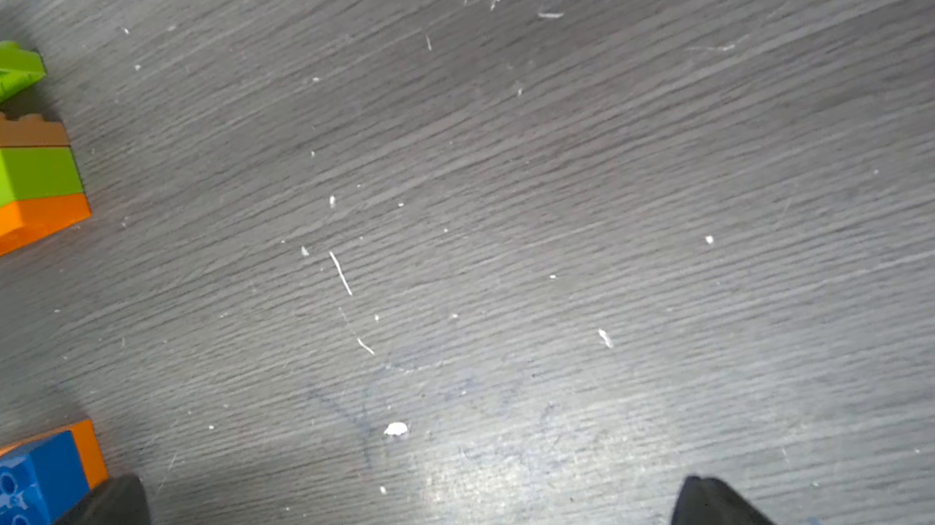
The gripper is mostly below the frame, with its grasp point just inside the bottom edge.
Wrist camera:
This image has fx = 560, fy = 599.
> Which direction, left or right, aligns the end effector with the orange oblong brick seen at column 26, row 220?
left
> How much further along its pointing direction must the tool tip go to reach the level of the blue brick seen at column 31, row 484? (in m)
0.084 m
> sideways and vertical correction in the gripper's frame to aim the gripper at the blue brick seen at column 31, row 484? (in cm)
15.7 cm left / 10.9 cm down
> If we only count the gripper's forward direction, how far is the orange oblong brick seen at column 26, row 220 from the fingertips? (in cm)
11.9 cm
